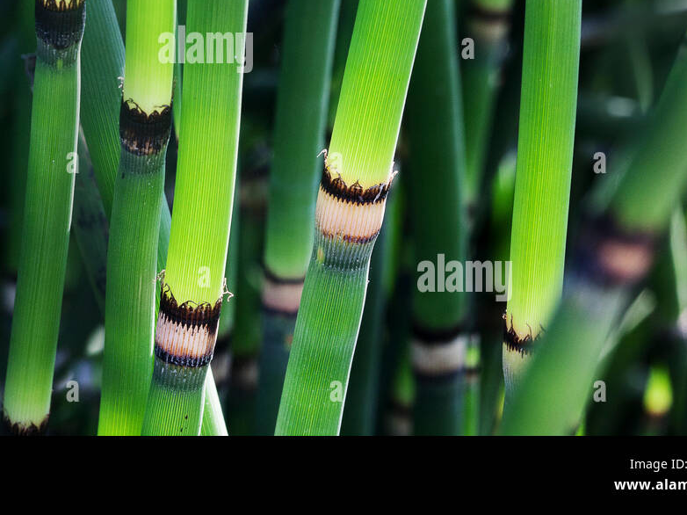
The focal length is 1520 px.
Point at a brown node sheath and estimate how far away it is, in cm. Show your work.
Position in the image: (612, 253)
Endpoints: (574, 250), (654, 256)
Apparent span = √((654 − 574)² + (256 − 250)²) = 80 px
Physical span ≈ 1.0 cm
Distance from the camera = focal length × physical span / apparent span = 1520 × 1.0 / 80 = 19.0 cm
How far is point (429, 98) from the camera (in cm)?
30.5
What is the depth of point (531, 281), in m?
0.225
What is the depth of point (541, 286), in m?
0.225
